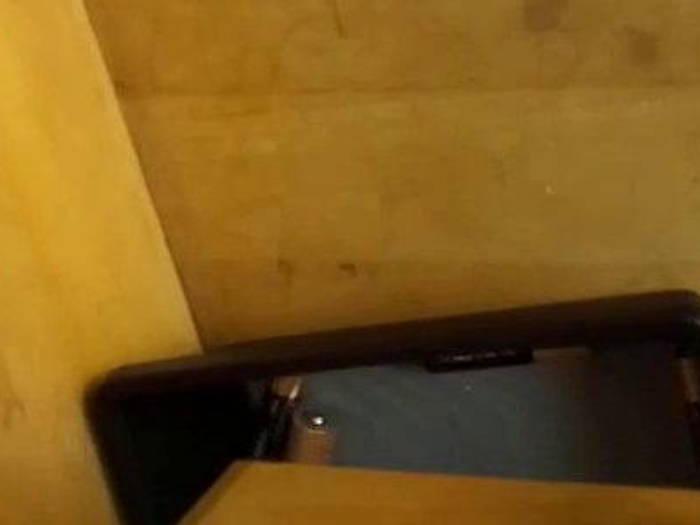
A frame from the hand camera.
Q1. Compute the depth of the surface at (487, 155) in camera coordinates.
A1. 33.7 cm

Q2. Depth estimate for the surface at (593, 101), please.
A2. 31.8 cm

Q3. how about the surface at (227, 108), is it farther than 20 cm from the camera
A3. Yes

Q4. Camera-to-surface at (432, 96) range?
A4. 33.6 cm

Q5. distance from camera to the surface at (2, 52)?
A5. 33.9 cm

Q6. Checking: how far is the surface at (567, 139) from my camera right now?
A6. 32.6 cm

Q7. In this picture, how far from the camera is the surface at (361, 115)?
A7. 34.7 cm

